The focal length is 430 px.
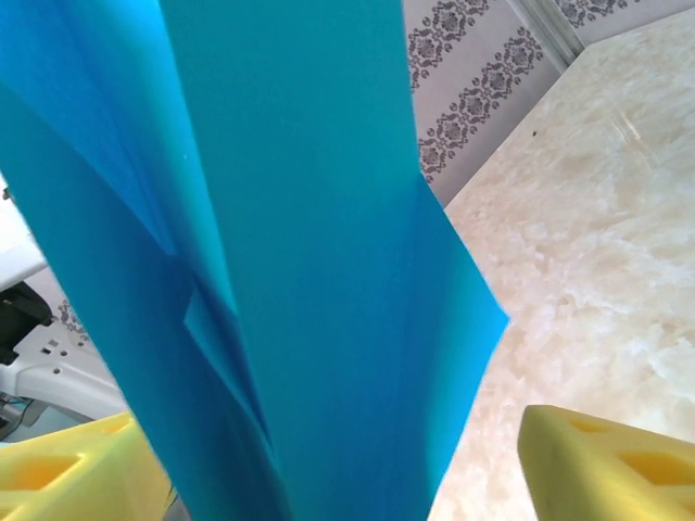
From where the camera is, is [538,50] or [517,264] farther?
[538,50]

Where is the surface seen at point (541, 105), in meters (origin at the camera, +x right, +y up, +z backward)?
(0.328, 0.271, -0.720)

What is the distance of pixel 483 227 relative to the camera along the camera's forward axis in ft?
1.95

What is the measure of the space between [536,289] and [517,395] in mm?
120

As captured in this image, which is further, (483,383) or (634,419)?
(483,383)

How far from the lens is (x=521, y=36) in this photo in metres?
0.73

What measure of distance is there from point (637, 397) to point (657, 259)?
126mm

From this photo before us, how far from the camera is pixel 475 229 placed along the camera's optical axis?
60.9cm

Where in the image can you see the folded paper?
[303, 271]

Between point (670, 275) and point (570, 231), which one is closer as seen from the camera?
point (670, 275)

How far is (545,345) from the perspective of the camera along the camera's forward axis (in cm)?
37.7

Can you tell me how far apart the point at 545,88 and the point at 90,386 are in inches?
32.22

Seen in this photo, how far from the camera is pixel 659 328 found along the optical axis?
12.15 inches

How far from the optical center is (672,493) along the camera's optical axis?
5.8cm

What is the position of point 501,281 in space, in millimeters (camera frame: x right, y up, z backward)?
(174, -19, -485)

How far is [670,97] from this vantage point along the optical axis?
476mm

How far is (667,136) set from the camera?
438 mm

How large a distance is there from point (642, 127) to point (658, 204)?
5.72 inches
